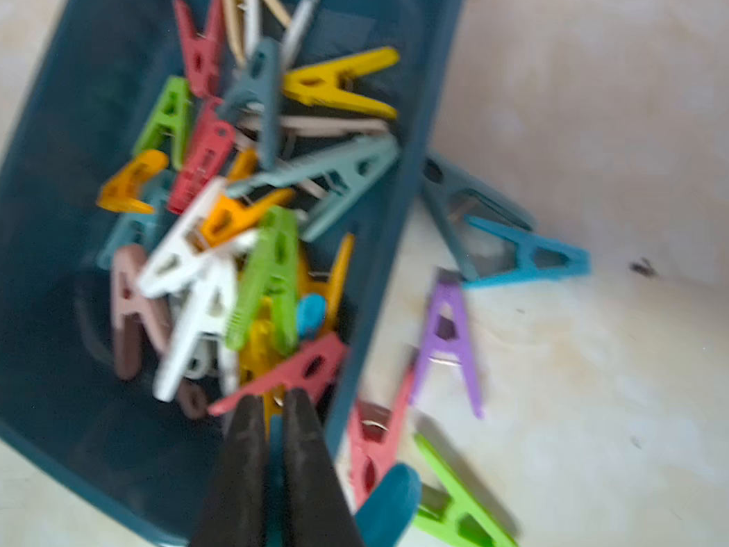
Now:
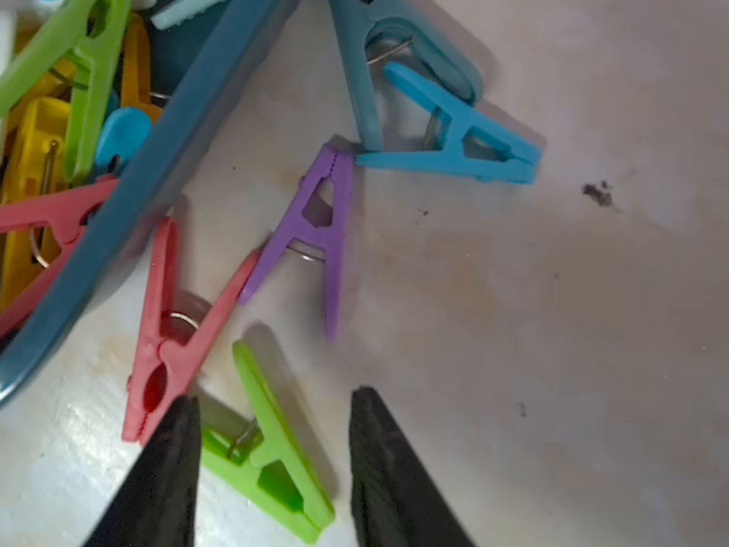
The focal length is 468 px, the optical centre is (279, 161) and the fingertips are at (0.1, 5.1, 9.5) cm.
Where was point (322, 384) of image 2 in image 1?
[482, 452]
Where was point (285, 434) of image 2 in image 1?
[466, 494]
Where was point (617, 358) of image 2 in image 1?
[697, 387]
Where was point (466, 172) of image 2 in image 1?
[542, 277]
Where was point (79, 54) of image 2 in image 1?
[276, 275]
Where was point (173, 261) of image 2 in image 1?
[356, 384]
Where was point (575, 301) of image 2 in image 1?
[651, 351]
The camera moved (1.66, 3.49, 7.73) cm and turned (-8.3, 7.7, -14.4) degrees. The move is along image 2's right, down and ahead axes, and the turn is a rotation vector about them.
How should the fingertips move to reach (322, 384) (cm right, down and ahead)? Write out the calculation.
Same point in image 1: (482, 452)
Lens distortion: small, but non-square pixels can throw off triangulation
Depth ≈ 13.4 cm
Right of the camera ≈ 1.2 cm
Down from the camera ≈ 6.0 cm
From the fingertips = (right, down, depth) - fingertips = (1.2, 6.0, 13.4) - (0.1, 5.1, 9.5) = (1.1, 0.9, 3.9) cm
If I closed now, would that point be between the fingertips? no
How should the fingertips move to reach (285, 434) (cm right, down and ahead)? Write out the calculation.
Same point in image 1: (466, 494)
Lens distortion: small, but non-square pixels can throw off triangulation
Depth ≈ 12.5 cm
Right of the camera ≈ 0.2 cm
Down from the camera ≈ 6.8 cm
From the fingertips = (right, down, depth) - fingertips = (0.2, 6.8, 12.5) - (0.1, 5.1, 9.5) = (0.1, 1.7, 3.0) cm
If I closed now, would that point be between the fingertips? no
